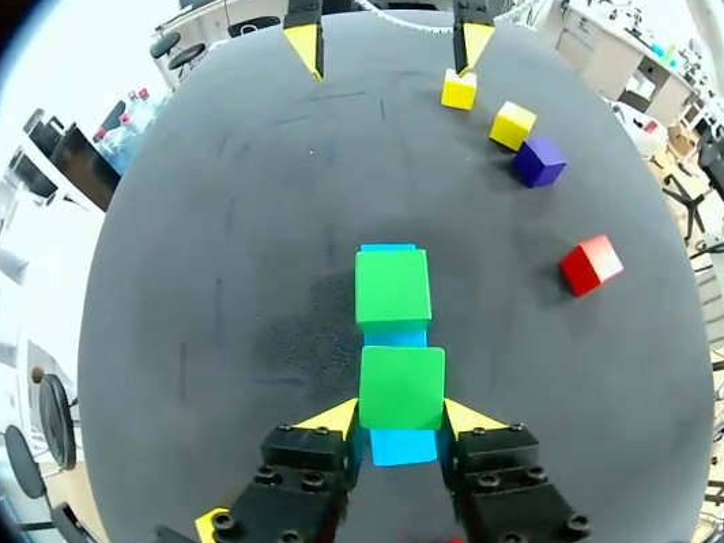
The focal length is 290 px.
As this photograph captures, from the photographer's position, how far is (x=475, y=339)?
0.159 meters

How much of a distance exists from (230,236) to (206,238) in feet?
0.082

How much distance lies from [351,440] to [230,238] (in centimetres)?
17.4

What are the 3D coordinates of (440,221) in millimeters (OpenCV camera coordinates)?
(54, -36, 192)

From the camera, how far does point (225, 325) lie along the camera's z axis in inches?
6.99

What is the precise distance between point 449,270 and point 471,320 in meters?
0.035

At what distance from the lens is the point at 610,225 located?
0.592 ft

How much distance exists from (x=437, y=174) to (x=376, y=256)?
0.124 meters

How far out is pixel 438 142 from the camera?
22.3 centimetres

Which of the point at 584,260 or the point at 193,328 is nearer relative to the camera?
the point at 584,260

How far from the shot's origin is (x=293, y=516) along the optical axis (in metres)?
0.047

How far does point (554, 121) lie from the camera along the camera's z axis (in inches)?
9.24

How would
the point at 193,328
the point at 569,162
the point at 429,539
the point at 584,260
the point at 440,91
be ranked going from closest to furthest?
the point at 429,539 < the point at 584,260 < the point at 193,328 < the point at 569,162 < the point at 440,91

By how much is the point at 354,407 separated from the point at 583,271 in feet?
0.545

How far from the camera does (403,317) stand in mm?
109

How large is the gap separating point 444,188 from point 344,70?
22.2 cm

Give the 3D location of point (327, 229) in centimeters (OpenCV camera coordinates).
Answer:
(-2.4, -2.9, 19.7)

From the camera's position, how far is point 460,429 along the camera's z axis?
0.077 meters

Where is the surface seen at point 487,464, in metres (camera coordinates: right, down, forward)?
(0.033, 0.053, 0.060)

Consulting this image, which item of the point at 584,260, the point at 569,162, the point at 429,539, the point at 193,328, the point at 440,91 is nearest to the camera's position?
the point at 429,539

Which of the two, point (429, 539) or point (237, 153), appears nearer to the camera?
point (429, 539)

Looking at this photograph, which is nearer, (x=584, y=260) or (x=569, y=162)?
(x=584, y=260)

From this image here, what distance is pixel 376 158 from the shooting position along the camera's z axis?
0.721 feet
